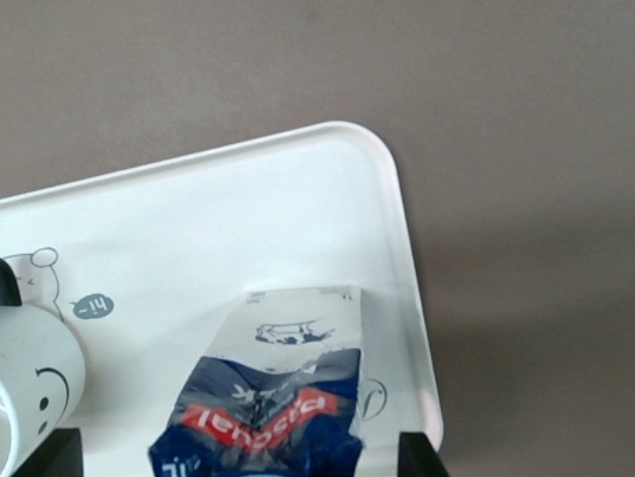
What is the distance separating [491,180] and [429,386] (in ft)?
0.412

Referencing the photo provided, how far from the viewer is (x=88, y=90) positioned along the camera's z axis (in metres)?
0.320

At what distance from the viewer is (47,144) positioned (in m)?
0.325

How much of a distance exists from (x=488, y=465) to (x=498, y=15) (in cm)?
26.5

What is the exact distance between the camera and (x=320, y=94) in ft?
1.027

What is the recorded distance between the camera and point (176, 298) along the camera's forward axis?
329mm

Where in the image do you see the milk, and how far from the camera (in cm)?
(271, 430), 15.2 cm

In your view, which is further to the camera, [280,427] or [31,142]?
[31,142]

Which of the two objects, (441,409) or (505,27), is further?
(441,409)

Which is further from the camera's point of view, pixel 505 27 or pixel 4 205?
pixel 4 205

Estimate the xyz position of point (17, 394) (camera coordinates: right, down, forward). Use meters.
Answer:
(-0.155, 0.080, 0.263)

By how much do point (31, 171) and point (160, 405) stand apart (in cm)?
17.1

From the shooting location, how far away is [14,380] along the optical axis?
26.6cm

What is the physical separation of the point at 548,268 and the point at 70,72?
0.308 m

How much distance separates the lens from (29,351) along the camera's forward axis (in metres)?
0.290

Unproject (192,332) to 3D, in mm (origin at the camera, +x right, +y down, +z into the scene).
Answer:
(-79, 59, 331)

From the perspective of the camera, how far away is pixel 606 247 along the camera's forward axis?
1.035 ft

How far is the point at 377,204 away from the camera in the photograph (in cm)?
31.2
